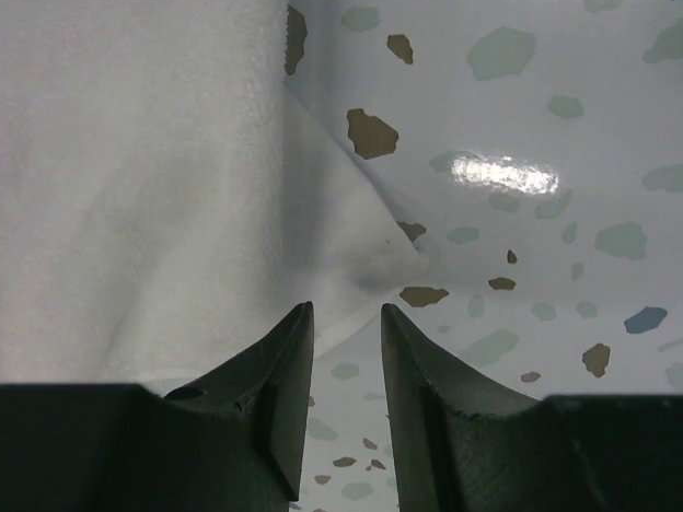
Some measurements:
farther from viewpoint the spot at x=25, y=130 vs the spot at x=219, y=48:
The spot at x=25, y=130.
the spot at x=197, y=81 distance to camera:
5.7 inches.
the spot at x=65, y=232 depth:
7.3 inches.
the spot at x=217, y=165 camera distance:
6.3 inches.
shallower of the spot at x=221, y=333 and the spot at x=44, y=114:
The spot at x=44, y=114.
